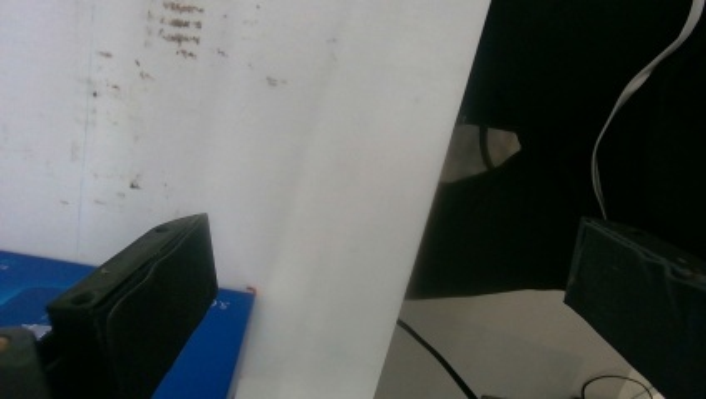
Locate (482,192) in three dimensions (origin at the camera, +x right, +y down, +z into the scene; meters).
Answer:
(0.184, -0.010, 0.507)

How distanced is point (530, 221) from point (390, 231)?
0.778 feet

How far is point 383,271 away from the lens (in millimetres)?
348

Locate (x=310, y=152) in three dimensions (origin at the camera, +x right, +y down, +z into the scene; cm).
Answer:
(-3.5, -4.1, 31.3)

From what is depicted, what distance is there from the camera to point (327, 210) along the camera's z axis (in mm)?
327

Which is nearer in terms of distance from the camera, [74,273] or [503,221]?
[74,273]

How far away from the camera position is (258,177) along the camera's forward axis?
31.3 cm

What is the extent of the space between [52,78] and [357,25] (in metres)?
0.242

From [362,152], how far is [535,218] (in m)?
0.282

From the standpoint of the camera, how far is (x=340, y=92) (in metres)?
0.304

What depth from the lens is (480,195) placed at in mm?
505

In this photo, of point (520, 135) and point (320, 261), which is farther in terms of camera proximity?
point (520, 135)

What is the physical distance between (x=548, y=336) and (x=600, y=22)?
105.4 cm

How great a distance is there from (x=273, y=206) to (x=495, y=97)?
32.8 cm

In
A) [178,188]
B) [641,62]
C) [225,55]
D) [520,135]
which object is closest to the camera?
[225,55]

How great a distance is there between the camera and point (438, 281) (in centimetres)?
51.5

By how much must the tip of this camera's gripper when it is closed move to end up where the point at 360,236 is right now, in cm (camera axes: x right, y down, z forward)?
(-0.2, 2.9, 22.4)

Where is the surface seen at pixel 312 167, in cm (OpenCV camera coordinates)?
(-3.4, -2.8, 31.6)

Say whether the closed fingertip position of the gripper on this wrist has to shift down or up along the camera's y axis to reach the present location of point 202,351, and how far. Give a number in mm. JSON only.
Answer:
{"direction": "down", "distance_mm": 100}

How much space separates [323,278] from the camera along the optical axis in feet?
1.124

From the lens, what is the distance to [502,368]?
1166mm

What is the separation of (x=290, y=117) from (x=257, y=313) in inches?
7.35

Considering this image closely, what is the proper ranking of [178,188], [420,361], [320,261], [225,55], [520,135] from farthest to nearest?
1. [420,361]
2. [520,135]
3. [320,261]
4. [178,188]
5. [225,55]

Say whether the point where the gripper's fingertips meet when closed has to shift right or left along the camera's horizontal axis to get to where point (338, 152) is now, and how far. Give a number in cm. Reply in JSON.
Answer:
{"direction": "left", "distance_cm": 2.2}

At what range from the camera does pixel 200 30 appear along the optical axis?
281 millimetres

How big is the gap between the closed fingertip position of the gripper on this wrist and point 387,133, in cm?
21.5
